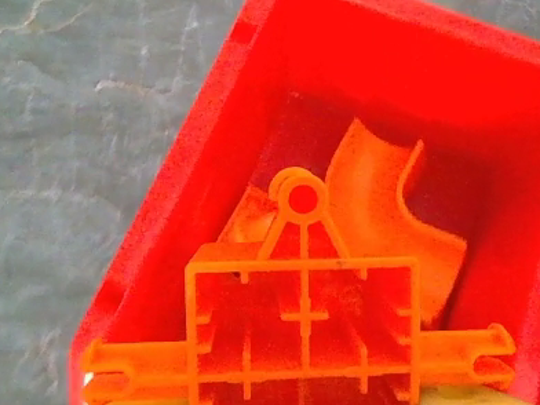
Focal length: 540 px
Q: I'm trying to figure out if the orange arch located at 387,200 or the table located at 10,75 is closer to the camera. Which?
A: The orange arch is closest.
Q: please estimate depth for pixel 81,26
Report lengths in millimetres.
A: Depth: 265 mm.
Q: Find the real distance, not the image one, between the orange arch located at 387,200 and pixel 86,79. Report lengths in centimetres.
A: Around 15.0 cm, point to point.
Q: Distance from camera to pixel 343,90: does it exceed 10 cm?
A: yes
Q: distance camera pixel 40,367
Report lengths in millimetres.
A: Approximately 220 mm.
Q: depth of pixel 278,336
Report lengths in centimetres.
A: 8.0 cm from the camera.
